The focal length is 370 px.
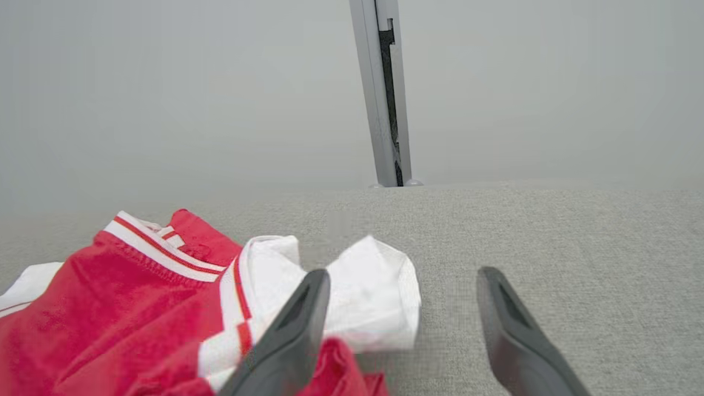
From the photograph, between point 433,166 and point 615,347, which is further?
point 433,166

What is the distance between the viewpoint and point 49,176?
82.4cm

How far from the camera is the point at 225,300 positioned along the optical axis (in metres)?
0.17

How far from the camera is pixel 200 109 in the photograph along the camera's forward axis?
698 millimetres

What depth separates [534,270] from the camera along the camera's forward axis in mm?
226

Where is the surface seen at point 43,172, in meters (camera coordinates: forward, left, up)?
(0.824, 0.629, 0.049)

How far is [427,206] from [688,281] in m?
0.20

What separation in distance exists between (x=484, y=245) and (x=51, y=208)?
3.139 feet

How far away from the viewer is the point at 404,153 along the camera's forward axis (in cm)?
68.0

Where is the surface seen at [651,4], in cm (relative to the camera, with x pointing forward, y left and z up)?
(49.3, -42.1, 27.8)

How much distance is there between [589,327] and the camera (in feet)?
0.58

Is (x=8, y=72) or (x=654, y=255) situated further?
(x=8, y=72)

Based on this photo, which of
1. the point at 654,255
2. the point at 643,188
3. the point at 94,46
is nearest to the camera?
the point at 654,255

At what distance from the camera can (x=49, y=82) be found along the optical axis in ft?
2.39

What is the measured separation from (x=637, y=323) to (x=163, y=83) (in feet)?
2.44

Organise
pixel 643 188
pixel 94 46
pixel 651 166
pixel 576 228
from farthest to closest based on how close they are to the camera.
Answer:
pixel 94 46, pixel 651 166, pixel 643 188, pixel 576 228

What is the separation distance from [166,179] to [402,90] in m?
0.49

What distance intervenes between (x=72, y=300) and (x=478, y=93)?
579 millimetres

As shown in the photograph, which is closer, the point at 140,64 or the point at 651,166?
the point at 651,166

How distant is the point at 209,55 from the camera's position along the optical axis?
0.65 metres

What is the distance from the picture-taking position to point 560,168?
623mm

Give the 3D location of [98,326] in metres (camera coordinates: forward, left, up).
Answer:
(0.204, 0.136, -0.069)
